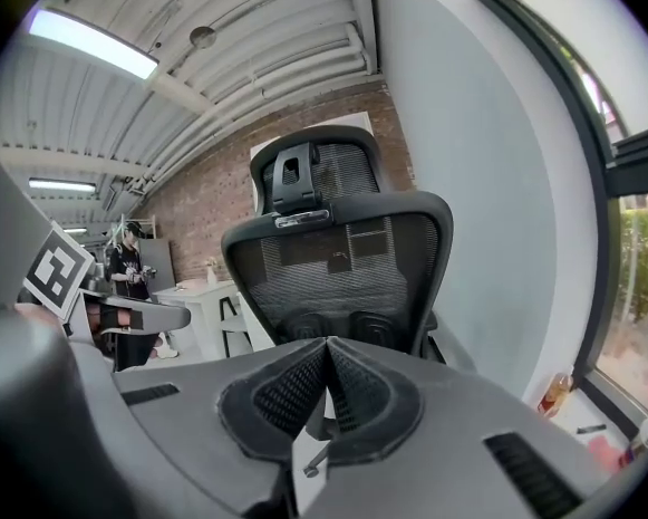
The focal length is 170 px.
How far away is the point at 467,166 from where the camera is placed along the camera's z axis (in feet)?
1.649

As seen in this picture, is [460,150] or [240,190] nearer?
[460,150]

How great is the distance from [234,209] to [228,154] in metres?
0.744

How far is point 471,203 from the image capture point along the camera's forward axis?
0.548 meters

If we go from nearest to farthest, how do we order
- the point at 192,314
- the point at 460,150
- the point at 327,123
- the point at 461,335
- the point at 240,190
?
the point at 460,150 < the point at 461,335 < the point at 327,123 < the point at 192,314 < the point at 240,190

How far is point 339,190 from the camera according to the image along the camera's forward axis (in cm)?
30.7

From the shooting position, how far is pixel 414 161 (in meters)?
1.160

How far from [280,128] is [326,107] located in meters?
0.533

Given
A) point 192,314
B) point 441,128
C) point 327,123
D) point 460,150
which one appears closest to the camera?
point 460,150

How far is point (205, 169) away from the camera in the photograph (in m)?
1.865

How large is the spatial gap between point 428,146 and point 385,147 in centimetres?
55.5

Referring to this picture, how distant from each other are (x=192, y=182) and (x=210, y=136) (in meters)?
0.738

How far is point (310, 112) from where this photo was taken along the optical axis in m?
1.405

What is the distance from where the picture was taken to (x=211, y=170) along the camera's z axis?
1.838 m

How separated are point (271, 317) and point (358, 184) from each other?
385mm

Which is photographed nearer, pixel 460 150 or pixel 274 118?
pixel 460 150

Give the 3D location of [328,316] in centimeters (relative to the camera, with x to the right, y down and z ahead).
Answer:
(1.1, 13.9, 39.9)

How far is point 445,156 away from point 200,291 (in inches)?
83.68

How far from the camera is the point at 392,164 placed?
128.4 centimetres

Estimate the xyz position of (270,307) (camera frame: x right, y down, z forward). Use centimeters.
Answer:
(-13.8, 12.4, 41.8)

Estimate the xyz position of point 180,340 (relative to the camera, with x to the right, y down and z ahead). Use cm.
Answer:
(-182.6, 104.2, 165.0)

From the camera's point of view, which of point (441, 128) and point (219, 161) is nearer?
point (441, 128)

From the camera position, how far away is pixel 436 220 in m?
0.256
